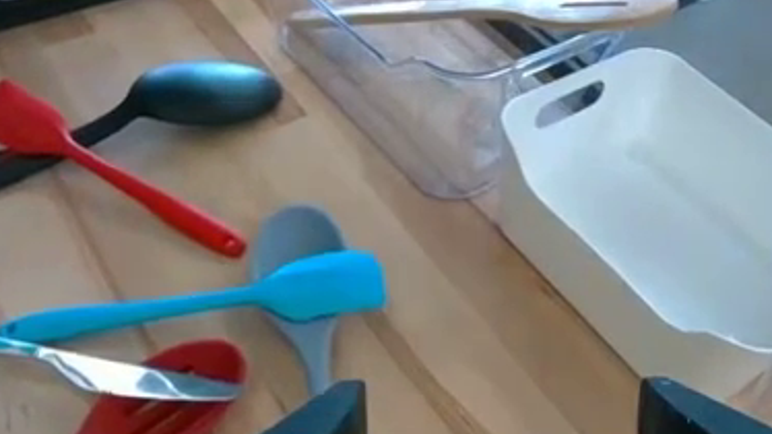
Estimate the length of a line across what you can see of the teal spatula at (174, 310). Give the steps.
Physical size ≈ 19.5 cm
Edge pixels: (14, 338), (383, 275)
Apparent size = √((383 - 14)² + (338 - 275)²) = 374 px
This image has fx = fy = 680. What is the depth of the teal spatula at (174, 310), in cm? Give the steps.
Depth = focal length · physical size / apparent size = 680 · 19.5 / 374 = 35.5 cm
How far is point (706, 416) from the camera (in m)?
0.089
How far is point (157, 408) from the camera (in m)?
0.325
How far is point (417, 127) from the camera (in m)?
0.478
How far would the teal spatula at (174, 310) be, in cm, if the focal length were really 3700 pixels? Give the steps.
Depth = focal length · physical size / apparent size = 3700 · 19.5 / 374 = 192.9 cm
